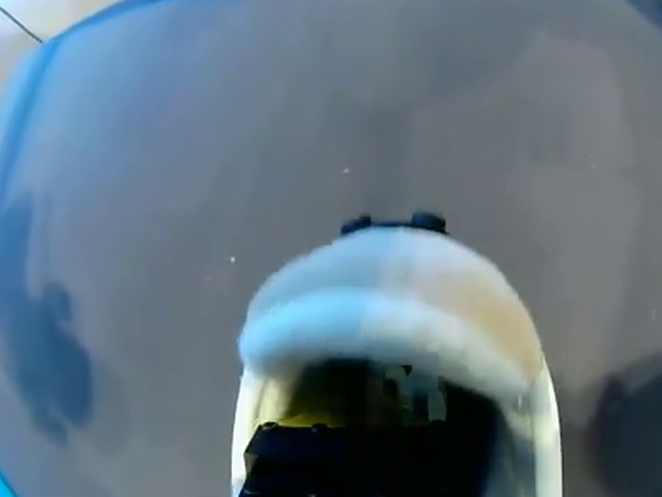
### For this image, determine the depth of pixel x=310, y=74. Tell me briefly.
Depth: 20.3 centimeters.

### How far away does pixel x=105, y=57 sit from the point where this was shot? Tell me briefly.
Approximately 29.0 centimeters.

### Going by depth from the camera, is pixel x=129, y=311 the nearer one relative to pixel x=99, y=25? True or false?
True.

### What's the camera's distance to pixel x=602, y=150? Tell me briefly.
Close to 14.8 centimeters.

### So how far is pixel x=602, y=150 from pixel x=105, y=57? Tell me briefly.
~45.5 centimeters

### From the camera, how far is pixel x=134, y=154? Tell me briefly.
Roughly 23.0 centimeters from the viewpoint.

